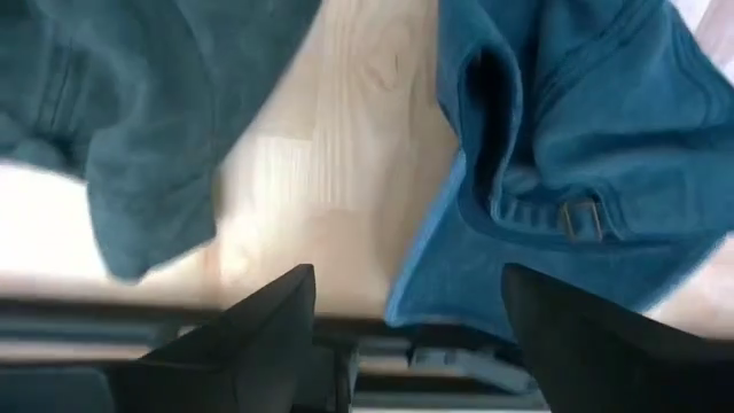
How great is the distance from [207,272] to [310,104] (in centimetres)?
12.9

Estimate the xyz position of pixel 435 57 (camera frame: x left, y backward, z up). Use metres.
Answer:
(-0.034, -0.191, 0.079)

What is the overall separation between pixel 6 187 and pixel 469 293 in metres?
0.28

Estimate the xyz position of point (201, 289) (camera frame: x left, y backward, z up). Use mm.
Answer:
(113, -247, -52)

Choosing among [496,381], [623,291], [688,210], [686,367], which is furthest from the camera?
[496,381]

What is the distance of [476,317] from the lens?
255 mm

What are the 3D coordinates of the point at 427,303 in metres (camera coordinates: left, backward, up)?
(-0.038, -0.245, -0.061)

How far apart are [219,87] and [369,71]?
0.07 metres

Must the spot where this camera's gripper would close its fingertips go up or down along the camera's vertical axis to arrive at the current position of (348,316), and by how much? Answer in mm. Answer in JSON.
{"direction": "down", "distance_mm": 57}

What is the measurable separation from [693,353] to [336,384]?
0.19 meters

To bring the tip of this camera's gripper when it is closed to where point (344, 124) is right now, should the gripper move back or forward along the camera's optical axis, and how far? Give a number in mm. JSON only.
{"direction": "forward", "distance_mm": 94}

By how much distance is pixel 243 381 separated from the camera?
0.207 feet

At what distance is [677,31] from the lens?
0.505 feet

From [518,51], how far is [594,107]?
4.4cm

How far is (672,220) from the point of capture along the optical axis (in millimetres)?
195

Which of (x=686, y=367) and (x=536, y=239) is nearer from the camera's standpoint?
(x=686, y=367)

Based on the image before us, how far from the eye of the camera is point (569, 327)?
0.248ft

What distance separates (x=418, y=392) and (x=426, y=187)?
164 mm

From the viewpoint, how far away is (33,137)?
17.6 centimetres

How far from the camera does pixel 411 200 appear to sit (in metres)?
0.23

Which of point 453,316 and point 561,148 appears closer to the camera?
point 561,148

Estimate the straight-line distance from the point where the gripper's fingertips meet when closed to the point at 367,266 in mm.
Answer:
143

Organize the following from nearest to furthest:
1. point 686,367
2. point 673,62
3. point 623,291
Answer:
point 686,367 → point 673,62 → point 623,291

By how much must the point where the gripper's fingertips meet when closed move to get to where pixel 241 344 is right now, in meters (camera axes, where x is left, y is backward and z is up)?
(0.032, 0.046, -0.004)

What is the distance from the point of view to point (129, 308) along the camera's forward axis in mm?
247

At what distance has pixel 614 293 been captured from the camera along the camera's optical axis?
0.23 meters

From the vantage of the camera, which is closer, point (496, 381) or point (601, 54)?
point (601, 54)
